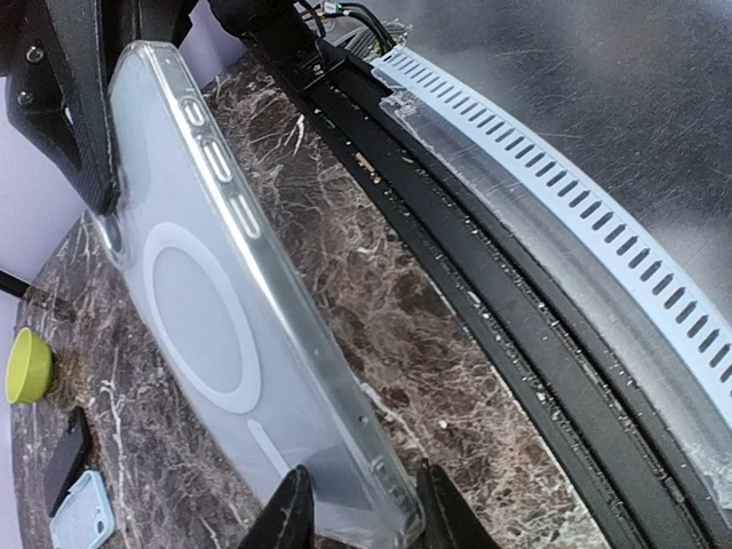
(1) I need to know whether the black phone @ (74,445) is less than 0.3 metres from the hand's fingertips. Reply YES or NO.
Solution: NO
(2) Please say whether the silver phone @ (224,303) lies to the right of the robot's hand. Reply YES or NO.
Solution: NO
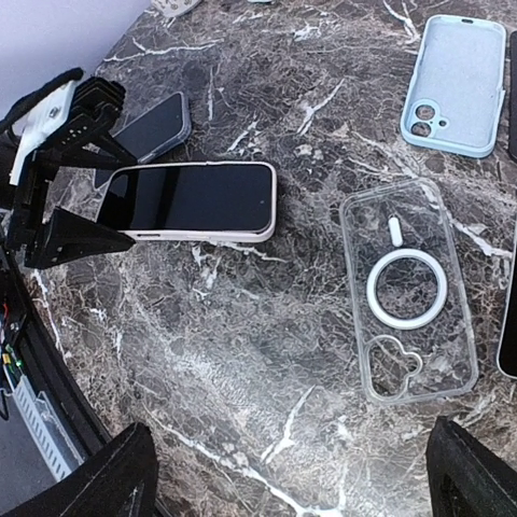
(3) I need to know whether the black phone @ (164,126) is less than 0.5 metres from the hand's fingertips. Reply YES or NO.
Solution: YES
